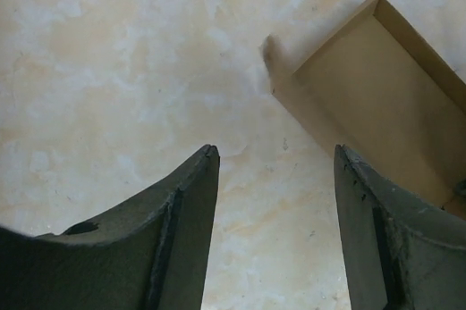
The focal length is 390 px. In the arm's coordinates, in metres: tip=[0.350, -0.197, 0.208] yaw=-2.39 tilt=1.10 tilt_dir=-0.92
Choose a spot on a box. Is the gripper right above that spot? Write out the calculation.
Box: pixel (370, 91)
Where the gripper would land: (234, 177)
Error right in the image ≈ 0.127 m
Error up in the image ≈ 0.080 m
Image right, in the arm's axes = (cos(yaw), sin(yaw)) = (cos(-2.39), sin(-2.39)) = (-0.731, -0.683)
Image up, in the arm's axes = (-sin(yaw), cos(yaw)) = (0.683, -0.731)
Move = error right × image right + error up × image up = 0.127 × (-0.731, -0.683) + 0.080 × (0.683, -0.731) = (-0.038, -0.145) m
Target = tip + move = (0.350, -0.197) + (-0.038, -0.145) = (0.312, -0.342) m
Length of the move = √((-0.038)² + (-0.145)²) = 0.150 m
Lined up (within 0.02 m)? 0.150 ≥ 0.02, so no
